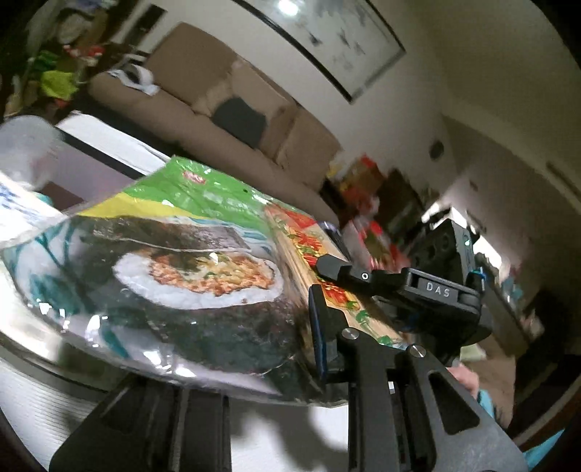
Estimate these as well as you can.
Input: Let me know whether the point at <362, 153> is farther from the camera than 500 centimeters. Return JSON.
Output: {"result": false}
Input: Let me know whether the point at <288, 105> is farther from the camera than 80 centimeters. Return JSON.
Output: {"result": true}
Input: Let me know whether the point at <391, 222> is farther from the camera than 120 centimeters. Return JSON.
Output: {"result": true}
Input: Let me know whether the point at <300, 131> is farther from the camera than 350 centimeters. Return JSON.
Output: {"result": false}
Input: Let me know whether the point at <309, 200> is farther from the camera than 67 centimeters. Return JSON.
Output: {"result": true}
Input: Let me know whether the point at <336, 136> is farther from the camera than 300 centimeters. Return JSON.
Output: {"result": false}
